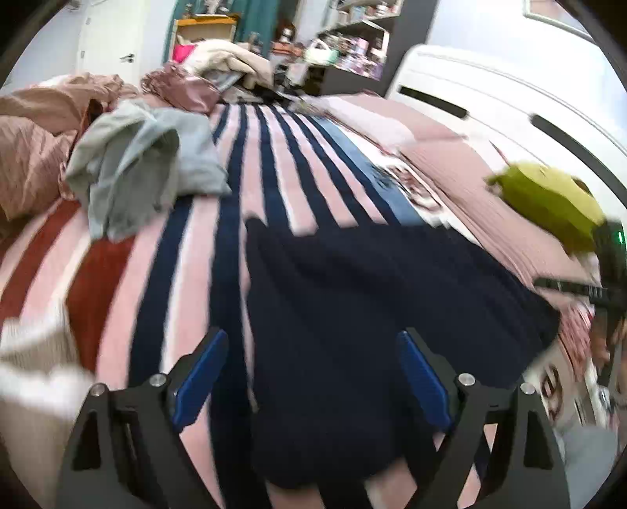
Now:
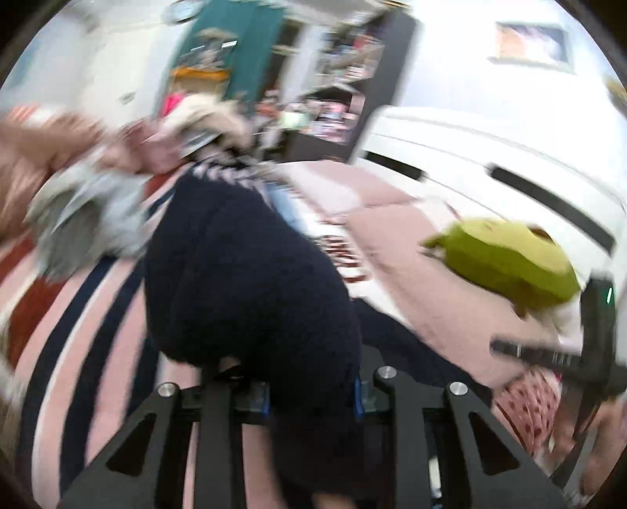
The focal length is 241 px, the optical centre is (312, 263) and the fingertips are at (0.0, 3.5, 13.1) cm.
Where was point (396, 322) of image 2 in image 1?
[478, 247]
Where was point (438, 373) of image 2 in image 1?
[518, 299]
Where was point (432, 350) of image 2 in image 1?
[509, 272]
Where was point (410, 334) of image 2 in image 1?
[491, 257]
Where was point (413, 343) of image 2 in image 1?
[497, 266]
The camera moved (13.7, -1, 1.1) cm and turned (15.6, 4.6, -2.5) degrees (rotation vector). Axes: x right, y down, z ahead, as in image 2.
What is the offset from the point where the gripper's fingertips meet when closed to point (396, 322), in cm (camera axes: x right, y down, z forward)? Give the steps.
In image 1: (478, 247)
Lens distortion: too large to triangulate
Estimated depth ≈ 35.7 cm
Right of the camera ≈ 13.3 cm
Down from the camera ≈ 9.3 cm
Offset = (right, down, depth) − fingertips = (13.3, 9.3, 35.7) − (0.0, 3.5, 13.1) = (13.3, 5.8, 22.6) cm
Between the fingers? no
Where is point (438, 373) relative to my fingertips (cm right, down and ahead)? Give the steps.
In image 1: (518, 299)
Lens distortion: too large to triangulate
Estimated depth ≈ 26.7 cm
Right of the camera ≈ 17.0 cm
Down from the camera ≈ 14.8 cm
Offset = (right, down, depth) − fingertips = (17.0, 14.8, 26.7) − (0.0, 3.5, 13.1) = (17.0, 11.3, 13.6) cm
Between the fingers? no
